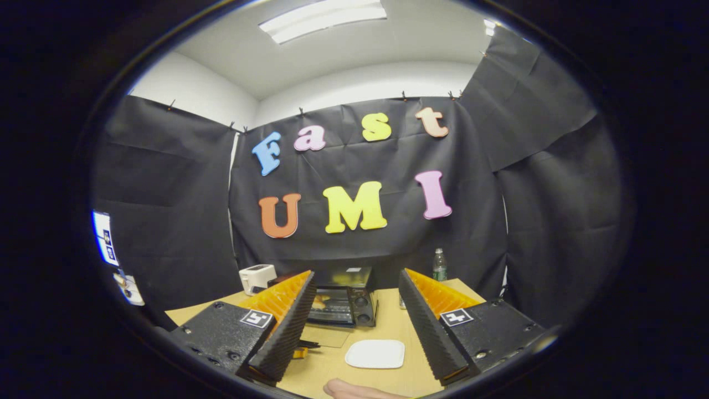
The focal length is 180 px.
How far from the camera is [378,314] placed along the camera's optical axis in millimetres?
545

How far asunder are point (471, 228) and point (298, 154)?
126.5cm

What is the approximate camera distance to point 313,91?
197.2cm

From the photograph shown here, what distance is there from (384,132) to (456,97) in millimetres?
810

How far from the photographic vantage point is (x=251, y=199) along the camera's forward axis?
1149 mm

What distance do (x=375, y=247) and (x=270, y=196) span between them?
2.598ft

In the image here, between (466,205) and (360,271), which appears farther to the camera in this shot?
(466,205)

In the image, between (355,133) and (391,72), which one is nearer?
(355,133)

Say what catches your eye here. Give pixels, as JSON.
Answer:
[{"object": "water bottle", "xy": [438, 265]}, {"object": "oven", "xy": [343, 296]}]

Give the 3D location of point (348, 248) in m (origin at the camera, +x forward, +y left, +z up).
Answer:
(0.977, 0.041, -0.290)

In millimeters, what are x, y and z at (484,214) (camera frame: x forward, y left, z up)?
(843, -753, -77)

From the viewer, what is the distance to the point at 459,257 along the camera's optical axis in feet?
2.743

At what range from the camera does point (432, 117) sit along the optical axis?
43.03 inches

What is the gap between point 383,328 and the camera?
0.437 m

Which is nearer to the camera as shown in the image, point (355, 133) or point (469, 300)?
point (469, 300)

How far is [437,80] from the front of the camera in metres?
1.565

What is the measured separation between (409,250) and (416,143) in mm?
755

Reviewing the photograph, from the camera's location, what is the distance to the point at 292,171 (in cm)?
117.1
